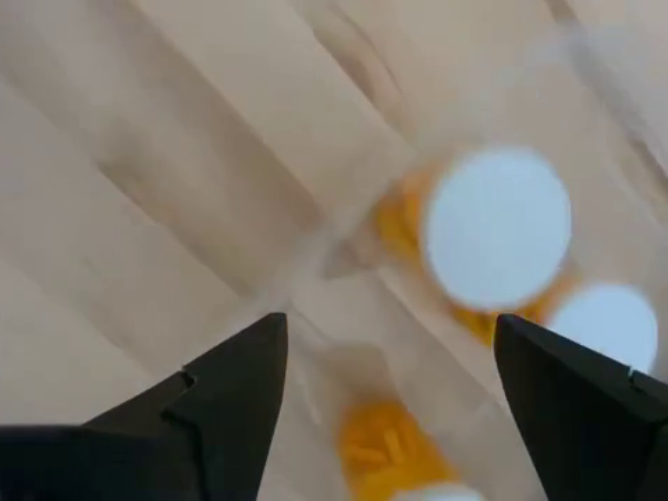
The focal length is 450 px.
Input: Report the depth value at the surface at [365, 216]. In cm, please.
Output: about 18 cm
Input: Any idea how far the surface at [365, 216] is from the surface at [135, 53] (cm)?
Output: about 10 cm
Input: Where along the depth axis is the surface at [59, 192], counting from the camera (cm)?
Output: about 16 cm
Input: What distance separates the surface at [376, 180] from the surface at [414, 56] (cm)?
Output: about 5 cm
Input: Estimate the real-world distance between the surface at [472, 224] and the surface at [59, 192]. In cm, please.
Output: about 14 cm
